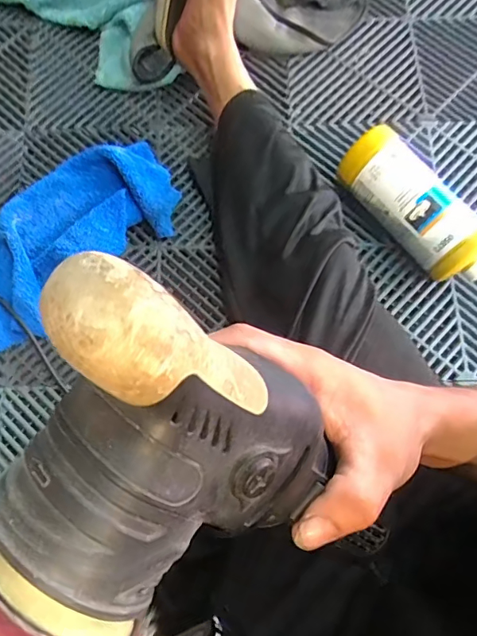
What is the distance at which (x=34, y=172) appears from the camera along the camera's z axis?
2.304 ft

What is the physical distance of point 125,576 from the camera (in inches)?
5.80

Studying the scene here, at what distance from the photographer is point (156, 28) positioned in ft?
2.48

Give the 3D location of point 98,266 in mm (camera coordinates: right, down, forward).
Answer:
(-42, -14, 140)

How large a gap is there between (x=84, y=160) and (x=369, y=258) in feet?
1.35

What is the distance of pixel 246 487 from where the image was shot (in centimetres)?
17.0

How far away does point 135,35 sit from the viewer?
743 millimetres

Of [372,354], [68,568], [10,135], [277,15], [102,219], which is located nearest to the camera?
[68,568]

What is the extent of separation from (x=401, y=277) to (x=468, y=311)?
0.313 feet

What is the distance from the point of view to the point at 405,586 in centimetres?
39.0

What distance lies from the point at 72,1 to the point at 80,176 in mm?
295

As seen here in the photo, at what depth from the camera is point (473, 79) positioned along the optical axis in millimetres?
828

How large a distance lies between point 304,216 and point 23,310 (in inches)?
14.35

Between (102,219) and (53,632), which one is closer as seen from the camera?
(53,632)

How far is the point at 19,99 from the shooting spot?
29.24 inches

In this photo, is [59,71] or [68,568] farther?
[59,71]

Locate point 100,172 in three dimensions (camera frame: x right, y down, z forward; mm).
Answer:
(-193, -190, 675)

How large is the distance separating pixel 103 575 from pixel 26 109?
763mm

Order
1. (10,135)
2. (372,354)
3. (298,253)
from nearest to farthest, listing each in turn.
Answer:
(372,354) < (298,253) < (10,135)

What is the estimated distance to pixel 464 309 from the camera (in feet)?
2.25

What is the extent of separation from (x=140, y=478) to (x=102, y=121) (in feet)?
2.31

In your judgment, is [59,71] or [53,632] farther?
[59,71]

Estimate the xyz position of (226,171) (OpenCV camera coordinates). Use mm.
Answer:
(-20, -170, 626)
